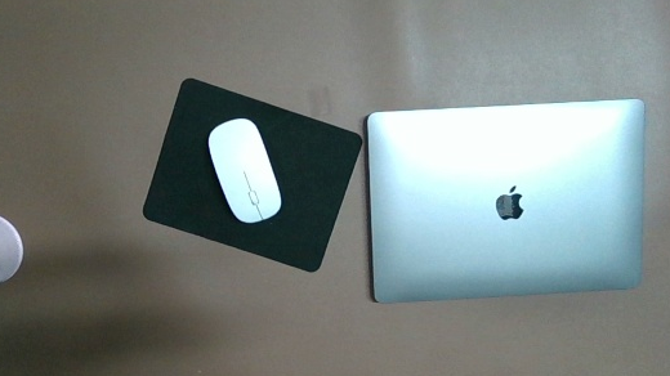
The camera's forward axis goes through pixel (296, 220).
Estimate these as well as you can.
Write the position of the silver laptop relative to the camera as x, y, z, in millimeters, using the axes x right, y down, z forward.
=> (224, -21, 547)
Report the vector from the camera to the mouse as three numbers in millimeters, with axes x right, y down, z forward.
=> (-60, -67, 525)
